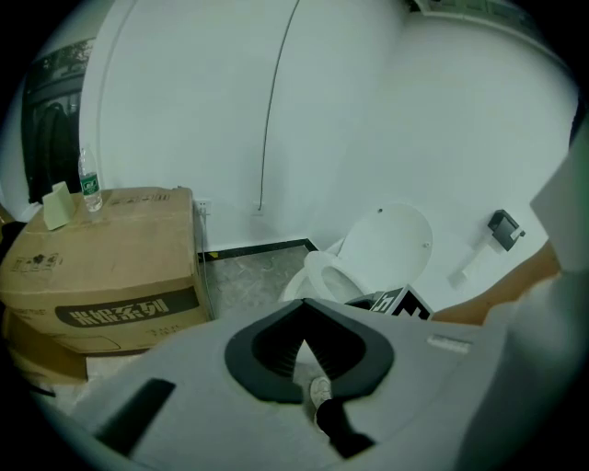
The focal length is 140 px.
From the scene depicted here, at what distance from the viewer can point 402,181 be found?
659 millimetres

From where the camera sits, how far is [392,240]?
50.6 cm

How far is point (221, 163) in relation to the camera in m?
0.560

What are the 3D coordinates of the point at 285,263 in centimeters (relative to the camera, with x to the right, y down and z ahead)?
(-7.7, 22.7, 108.2)

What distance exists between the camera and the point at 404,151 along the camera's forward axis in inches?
24.06

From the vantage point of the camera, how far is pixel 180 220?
32.9 cm

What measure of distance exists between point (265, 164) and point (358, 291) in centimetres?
75.8

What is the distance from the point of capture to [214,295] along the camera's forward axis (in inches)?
26.71

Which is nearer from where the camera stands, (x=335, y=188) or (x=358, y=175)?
(x=358, y=175)

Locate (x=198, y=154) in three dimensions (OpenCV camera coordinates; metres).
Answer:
(-0.420, -0.351, 0.476)

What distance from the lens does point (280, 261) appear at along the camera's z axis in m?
1.073

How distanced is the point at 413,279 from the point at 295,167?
81.5cm

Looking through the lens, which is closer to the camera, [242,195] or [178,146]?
[178,146]

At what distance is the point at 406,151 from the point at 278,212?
2.917 ft

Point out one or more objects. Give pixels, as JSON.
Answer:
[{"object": "bottle", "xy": [88, 189]}, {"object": "small carton", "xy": [56, 208]}]

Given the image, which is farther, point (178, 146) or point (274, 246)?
point (274, 246)

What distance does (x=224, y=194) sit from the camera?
65.9 centimetres

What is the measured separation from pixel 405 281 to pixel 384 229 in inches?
9.19
